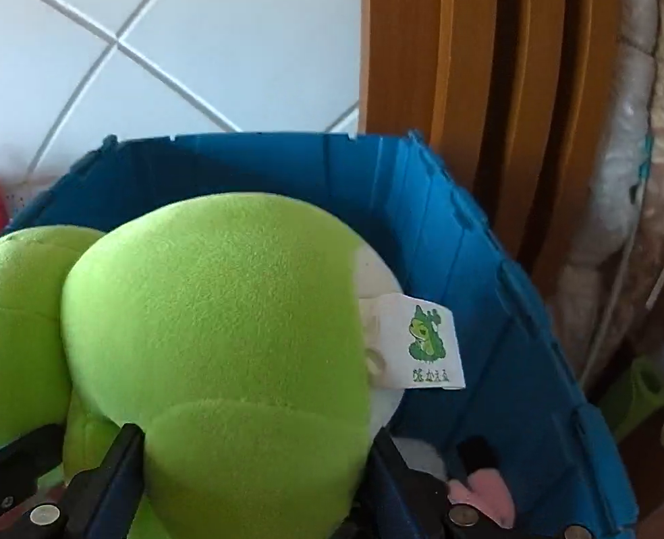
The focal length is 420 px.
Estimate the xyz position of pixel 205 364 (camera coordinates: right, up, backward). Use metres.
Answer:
(-0.031, -0.023, -0.098)

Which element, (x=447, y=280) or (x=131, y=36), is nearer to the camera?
(x=447, y=280)

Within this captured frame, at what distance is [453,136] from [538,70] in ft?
0.692

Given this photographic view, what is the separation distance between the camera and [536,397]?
196 millimetres

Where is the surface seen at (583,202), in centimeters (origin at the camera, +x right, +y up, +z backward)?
(54.3, 15.6, -76.6)

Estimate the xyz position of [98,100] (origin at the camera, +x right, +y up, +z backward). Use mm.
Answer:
(-420, 338, -651)

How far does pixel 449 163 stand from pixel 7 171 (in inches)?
34.63

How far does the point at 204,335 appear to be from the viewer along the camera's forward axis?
0.327 feet

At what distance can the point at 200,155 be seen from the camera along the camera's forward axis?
0.507 metres

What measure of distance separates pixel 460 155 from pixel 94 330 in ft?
2.233

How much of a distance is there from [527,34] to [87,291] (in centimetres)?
73.9

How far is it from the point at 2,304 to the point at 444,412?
0.299m

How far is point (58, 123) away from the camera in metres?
0.653

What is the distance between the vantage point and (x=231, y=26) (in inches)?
24.98

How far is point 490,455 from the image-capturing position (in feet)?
0.710

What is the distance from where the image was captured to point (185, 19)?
610 mm

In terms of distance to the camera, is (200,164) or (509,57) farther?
(509,57)

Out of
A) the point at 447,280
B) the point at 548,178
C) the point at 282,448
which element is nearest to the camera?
the point at 282,448

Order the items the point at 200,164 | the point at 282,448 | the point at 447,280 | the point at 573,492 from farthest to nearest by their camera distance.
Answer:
the point at 200,164 → the point at 447,280 → the point at 573,492 → the point at 282,448

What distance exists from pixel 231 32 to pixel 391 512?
757mm

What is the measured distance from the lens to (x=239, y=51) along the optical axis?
0.663 metres

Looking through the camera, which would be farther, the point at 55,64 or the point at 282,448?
the point at 55,64

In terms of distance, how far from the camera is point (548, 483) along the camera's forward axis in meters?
0.165
